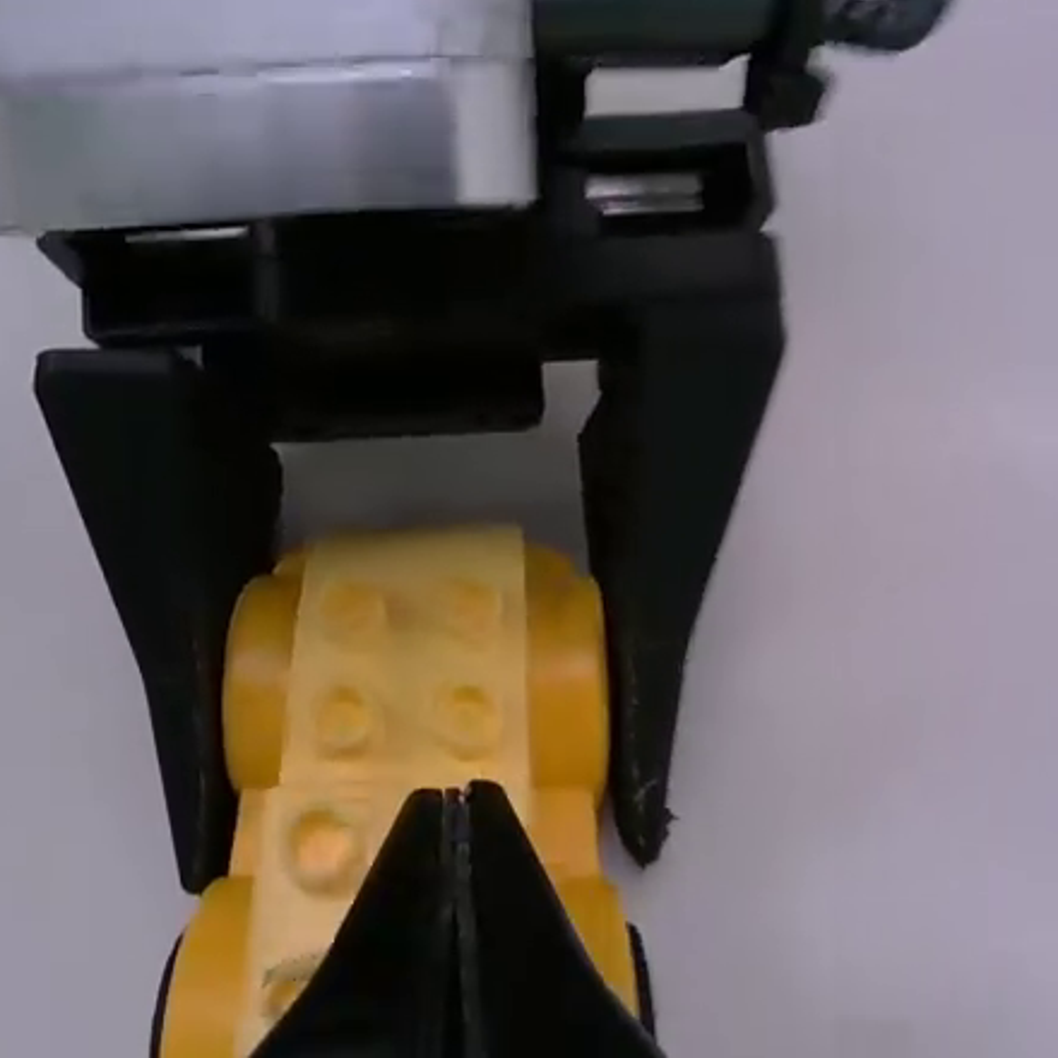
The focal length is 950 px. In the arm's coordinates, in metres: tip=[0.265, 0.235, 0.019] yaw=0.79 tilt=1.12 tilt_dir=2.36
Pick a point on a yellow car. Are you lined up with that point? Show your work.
Yellow car: pixel (405, 700)
Going straight down, the gripper lands at: (466, 966)
Error right in the picture ≈ -0.008 m
Error up in the picture ≈ 0.023 m
Picture right, in the arm's axes = (cos(yaw), sin(yaw)) = (cos(0.79), sin(0.79)) = (0.704, 0.710)
Picture up, in the arm's axes = (-sin(yaw), cos(yaw)) = (-0.710, 0.704)
Move = error right · picture right + error up · picture up = -0.008 · (0.704, 0.710) + 0.023 · (-0.710, 0.704) = (-0.022, 0.011) m
New position = tip + move = (0.265, 0.235) + (-0.022, 0.011) = (0.243, 0.246) m
Distance to move = √((-0.022)² + 0.011²) = 0.025 m
Lined up (within 0.02 m)? 0.025 ≥ 0.02, so no
